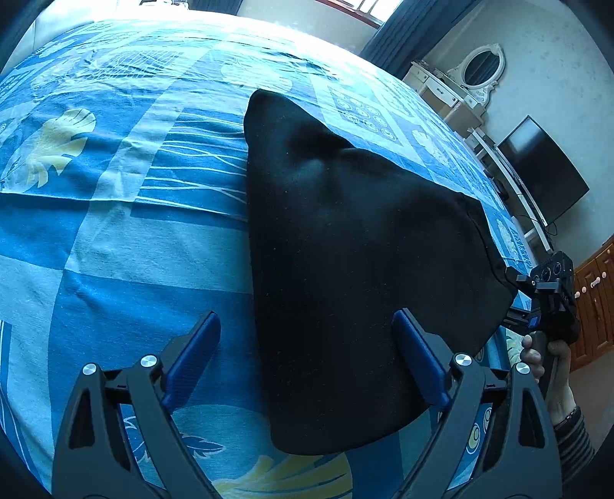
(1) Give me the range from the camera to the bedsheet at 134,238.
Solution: Around 12.0 cm.
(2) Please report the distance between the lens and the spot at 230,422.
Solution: Its depth is about 9.3 cm.
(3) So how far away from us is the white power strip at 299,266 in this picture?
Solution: I don't see the white power strip anywhere in the frame.
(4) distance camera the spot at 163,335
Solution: About 10.2 cm from the camera.
